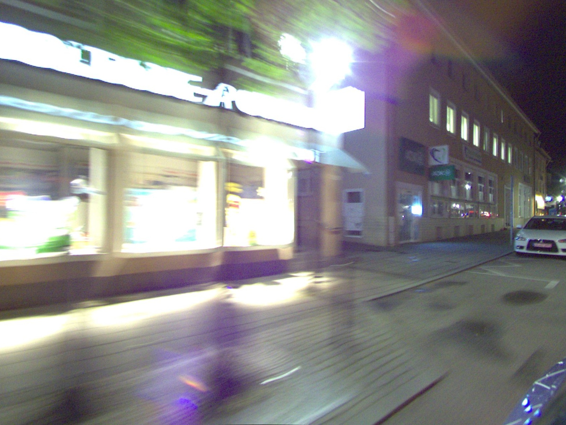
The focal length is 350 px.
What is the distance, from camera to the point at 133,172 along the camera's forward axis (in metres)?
5.81

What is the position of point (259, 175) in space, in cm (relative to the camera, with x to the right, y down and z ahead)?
(-82, -123, 1196)

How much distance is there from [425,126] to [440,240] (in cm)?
552

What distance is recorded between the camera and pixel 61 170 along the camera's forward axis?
8975mm

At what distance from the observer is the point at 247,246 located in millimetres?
7351

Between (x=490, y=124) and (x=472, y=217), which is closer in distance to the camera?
(x=472, y=217)

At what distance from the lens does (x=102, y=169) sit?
102 inches

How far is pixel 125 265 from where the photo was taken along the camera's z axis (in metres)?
6.02

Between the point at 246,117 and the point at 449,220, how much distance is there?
20.1m

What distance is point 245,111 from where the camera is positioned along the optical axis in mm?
2812

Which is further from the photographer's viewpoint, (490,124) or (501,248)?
(490,124)

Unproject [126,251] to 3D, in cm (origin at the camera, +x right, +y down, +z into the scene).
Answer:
(-273, 66, 597)

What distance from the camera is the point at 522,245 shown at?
13224mm

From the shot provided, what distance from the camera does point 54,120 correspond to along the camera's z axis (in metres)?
4.96

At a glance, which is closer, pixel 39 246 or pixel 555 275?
pixel 39 246

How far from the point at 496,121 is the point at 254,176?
81.2 ft

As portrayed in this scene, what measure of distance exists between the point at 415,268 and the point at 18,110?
8926 millimetres

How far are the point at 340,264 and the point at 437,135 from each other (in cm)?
1291

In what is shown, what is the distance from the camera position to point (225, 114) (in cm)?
287

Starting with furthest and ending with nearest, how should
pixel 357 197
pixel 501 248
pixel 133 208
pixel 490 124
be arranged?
pixel 490 124, pixel 357 197, pixel 501 248, pixel 133 208

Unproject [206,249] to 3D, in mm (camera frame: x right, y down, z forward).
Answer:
(-1493, 685, 6712)

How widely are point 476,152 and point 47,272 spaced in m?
25.5

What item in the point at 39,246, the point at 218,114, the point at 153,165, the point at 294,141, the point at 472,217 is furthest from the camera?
the point at 472,217
